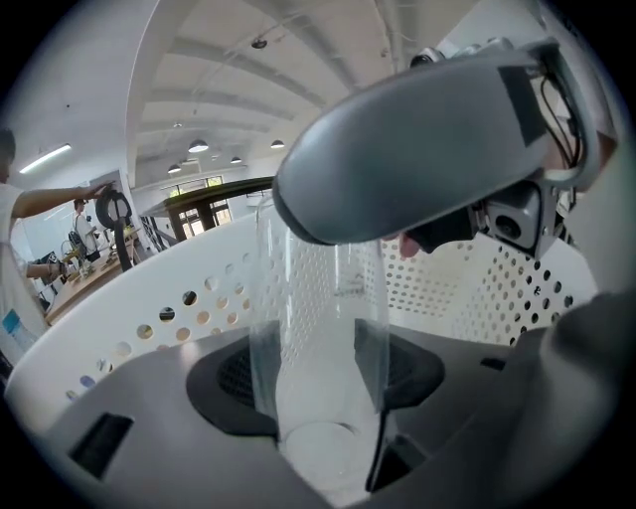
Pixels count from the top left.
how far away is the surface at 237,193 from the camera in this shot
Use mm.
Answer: 743 mm
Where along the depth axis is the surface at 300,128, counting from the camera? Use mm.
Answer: 5054 mm
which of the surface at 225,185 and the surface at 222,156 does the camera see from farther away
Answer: The surface at 222,156
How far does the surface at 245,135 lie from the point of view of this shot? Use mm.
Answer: 5192 mm
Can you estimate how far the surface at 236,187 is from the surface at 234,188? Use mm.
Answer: 14 mm
